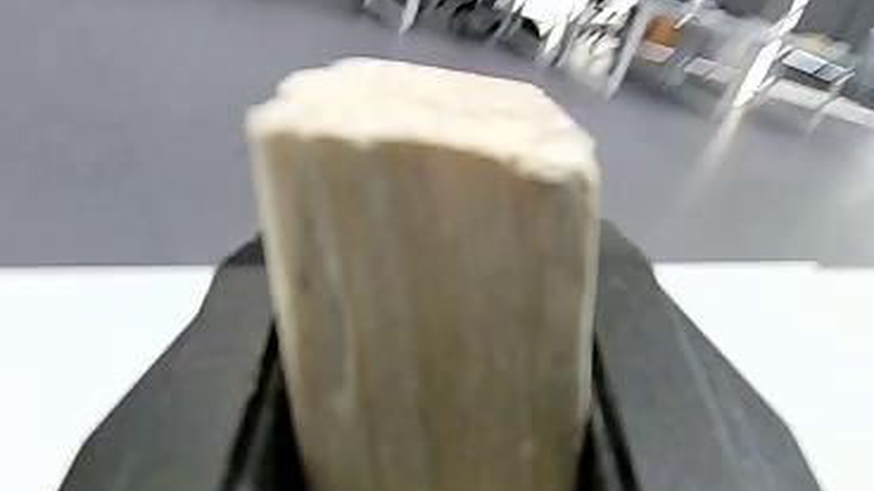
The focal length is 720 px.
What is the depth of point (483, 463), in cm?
6.2
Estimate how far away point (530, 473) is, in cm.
6.2
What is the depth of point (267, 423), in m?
0.060
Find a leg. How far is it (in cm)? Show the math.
Position in the image: (423, 394)
Edge pixels: (290, 403), (590, 403)
Span in pixels = 590 - 290 = 300 px
Physical span ≈ 2.6 cm
Distance from the camera = focal length × physical span / span in pixels = 720 × 2.6 / 300 = 6.2 cm
